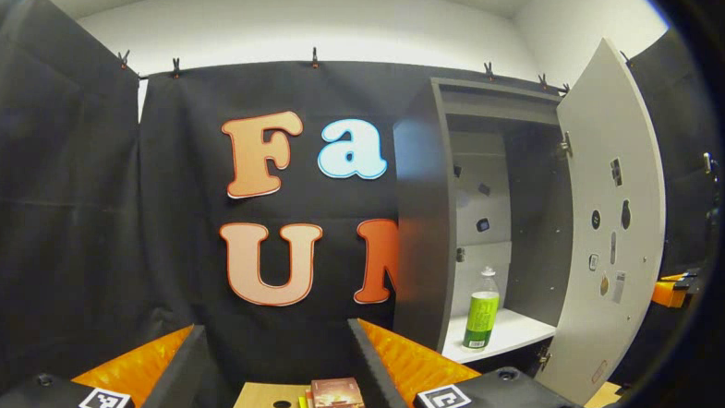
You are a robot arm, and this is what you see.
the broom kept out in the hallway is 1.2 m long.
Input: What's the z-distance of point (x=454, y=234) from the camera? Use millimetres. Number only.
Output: 530
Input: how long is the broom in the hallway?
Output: 1.2 m
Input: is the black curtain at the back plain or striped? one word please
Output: plain
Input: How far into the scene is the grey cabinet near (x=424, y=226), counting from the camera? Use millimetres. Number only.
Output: 663
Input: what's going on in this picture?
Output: a gripper with two orange-lined fingers faces an open grey cabinet holding a bottle, with big colourful letters on a black curtain behind it.
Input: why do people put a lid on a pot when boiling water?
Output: it keeps the heat in so the water boils faster.
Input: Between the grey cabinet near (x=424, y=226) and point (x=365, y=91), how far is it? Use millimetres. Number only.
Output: 676
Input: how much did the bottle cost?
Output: i can't tell the price of the bottle from a photo.
